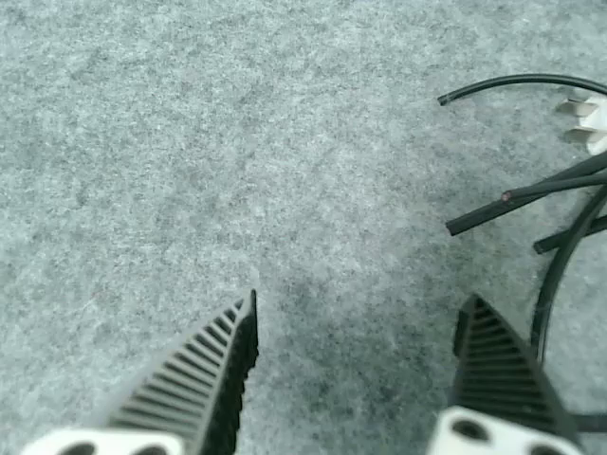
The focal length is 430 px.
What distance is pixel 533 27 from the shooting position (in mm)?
192

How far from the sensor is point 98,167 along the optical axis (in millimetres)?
174

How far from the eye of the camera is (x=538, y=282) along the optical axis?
0.512ft

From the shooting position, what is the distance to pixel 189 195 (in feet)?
0.55

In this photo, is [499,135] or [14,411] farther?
[499,135]

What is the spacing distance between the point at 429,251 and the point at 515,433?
0.305 feet

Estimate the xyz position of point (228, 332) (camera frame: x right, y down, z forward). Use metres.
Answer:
(-0.018, 0.026, 0.107)

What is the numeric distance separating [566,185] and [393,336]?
7.9cm

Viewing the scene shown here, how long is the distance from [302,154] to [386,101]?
0.141 feet

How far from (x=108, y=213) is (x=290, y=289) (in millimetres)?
77

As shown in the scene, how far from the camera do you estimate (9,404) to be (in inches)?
5.77

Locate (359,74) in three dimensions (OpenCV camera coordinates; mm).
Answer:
(25, -66, 185)

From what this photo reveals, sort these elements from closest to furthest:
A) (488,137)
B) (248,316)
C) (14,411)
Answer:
1. (248,316)
2. (14,411)
3. (488,137)

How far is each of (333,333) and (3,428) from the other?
0.384ft

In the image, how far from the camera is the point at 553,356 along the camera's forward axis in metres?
0.15

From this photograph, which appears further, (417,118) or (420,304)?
(417,118)

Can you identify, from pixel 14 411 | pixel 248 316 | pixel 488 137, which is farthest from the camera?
pixel 488 137

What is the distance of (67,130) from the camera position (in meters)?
0.18

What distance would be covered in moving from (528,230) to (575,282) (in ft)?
0.08

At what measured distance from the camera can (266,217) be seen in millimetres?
166

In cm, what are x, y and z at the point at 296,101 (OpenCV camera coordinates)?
(-0.2, -5.4, 18.1)

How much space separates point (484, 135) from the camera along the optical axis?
0.572ft

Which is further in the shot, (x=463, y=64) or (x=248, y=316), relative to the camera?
(x=463, y=64)
